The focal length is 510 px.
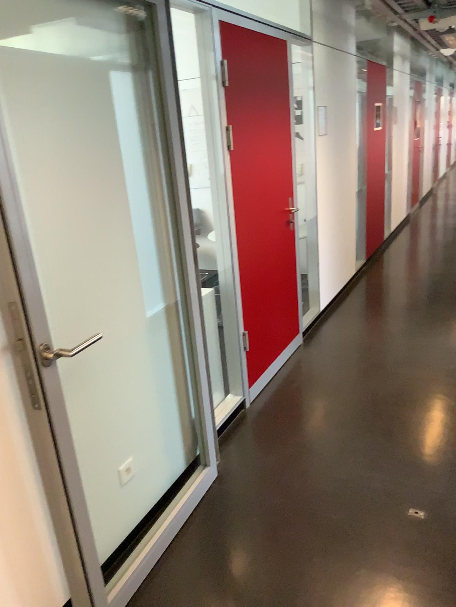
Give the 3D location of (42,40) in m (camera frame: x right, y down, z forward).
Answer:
(-0.56, -0.78, 1.53)

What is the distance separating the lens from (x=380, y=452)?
2512mm

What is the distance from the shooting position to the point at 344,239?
499cm

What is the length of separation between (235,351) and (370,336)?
141 cm

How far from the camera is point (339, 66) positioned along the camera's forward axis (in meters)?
4.43

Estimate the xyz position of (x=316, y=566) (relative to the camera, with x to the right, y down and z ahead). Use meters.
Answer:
(0.33, 1.01, 1.90)

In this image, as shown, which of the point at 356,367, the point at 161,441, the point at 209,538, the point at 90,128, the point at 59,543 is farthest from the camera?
the point at 356,367

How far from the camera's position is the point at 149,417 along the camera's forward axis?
2.16 m

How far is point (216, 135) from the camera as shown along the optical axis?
255 cm

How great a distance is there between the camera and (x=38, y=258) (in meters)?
1.56

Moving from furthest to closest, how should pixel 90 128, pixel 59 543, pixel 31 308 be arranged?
1. pixel 90 128
2. pixel 59 543
3. pixel 31 308

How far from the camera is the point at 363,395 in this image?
10.0 feet

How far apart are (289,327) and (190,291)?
5.51 feet

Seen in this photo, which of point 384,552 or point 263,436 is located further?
point 263,436

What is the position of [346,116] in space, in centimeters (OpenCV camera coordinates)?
(112, -169, 471)

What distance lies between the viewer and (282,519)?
213 cm

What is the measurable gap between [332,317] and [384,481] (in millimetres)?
2140

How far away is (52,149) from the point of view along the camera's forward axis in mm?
1580

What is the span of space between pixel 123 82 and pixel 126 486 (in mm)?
1558

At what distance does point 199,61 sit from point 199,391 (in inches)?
61.6

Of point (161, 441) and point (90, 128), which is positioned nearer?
point (90, 128)

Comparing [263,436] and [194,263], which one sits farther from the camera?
[263,436]

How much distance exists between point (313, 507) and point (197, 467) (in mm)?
566
